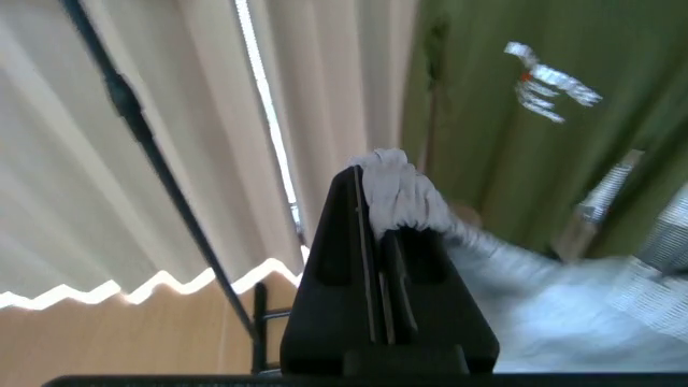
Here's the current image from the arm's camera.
[request] How far is the spot at (x=433, y=74) from me, looking through this camera? Reply in plain English.
[reply] The photo places the spot at (x=433, y=74) at a depth of 61.1 cm.
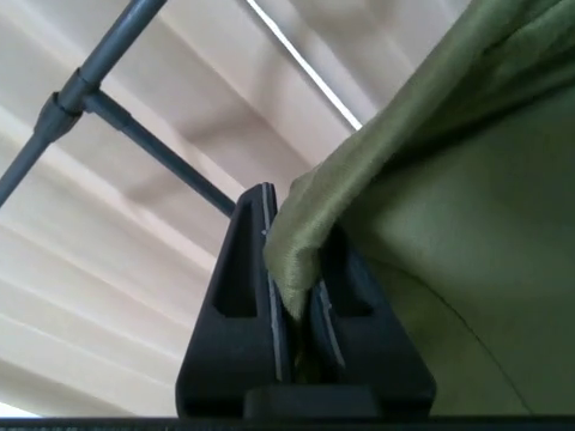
[request] How far is the spot at (x=55, y=190) from me, looking through this camera? Reply in plain English.
[reply] The photo places the spot at (x=55, y=190) at a depth of 69.2 cm.
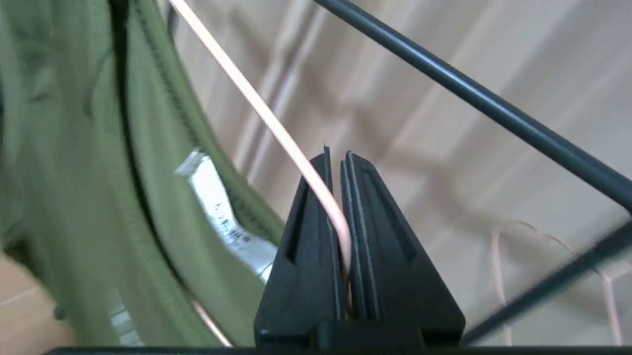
[request] How far is the spot at (x=490, y=270) from me, looking through this camera? Reply in plain English.
[reply] The photo places the spot at (x=490, y=270) at a depth of 65.5 cm.
